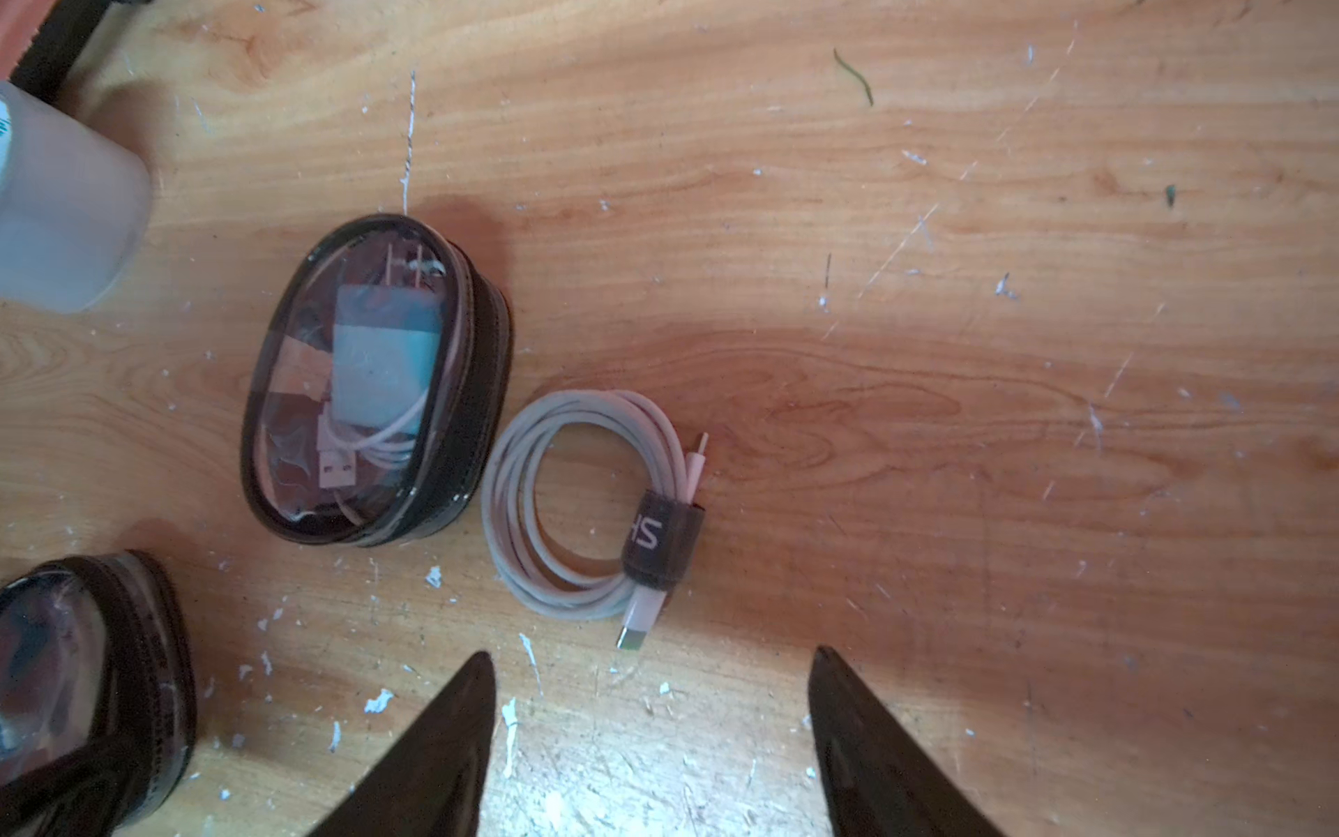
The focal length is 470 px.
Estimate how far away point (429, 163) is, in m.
0.210
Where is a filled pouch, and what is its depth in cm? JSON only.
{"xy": [376, 376], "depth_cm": 15.8}
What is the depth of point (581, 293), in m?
0.179
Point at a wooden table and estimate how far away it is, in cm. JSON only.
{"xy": [1012, 361], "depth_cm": 13.9}
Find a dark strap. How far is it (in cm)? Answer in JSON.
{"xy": [655, 535], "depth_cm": 13.5}
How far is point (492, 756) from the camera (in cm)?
15.5
